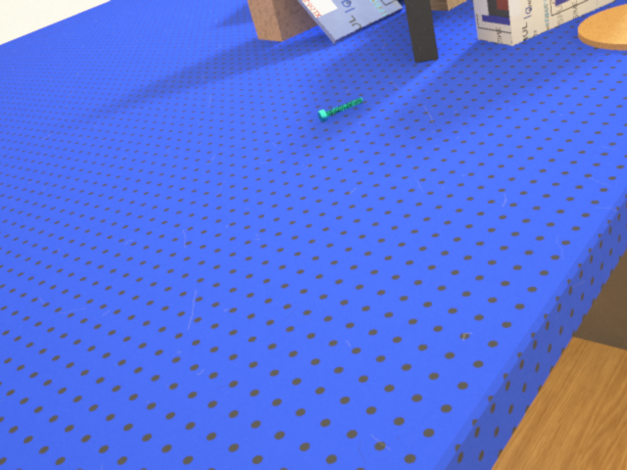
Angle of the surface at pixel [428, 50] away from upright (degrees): 0
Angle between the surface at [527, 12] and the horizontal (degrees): 90
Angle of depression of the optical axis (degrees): 30
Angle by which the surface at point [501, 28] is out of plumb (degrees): 0
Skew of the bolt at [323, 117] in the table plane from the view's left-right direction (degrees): 25
